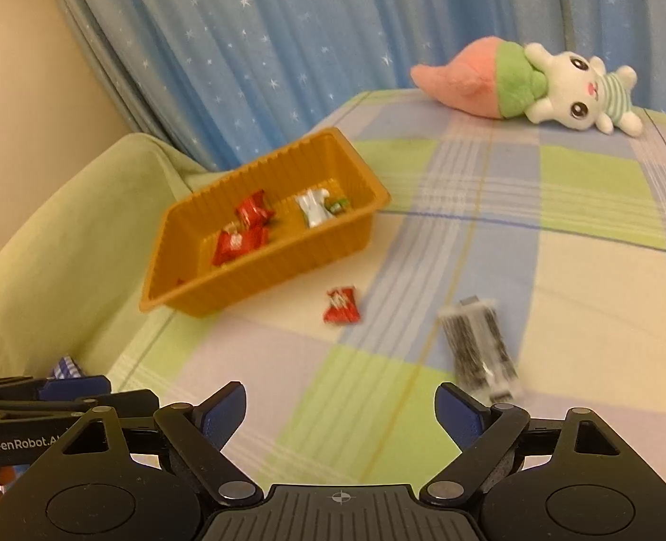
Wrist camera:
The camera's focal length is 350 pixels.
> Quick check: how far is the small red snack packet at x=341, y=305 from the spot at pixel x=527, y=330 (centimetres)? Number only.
15.8
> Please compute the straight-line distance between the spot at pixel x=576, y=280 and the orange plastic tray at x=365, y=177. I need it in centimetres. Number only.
22.3
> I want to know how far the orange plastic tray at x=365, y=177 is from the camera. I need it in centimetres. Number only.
34.8
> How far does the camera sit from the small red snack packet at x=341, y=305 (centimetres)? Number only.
30.8
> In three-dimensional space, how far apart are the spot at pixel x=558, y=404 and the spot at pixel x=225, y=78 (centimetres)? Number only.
117.8
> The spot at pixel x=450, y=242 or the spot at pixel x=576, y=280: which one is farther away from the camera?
spot at pixel x=450, y=242
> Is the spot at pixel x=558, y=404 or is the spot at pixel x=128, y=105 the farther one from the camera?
spot at pixel x=128, y=105
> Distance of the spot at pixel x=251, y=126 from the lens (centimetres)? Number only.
111.2
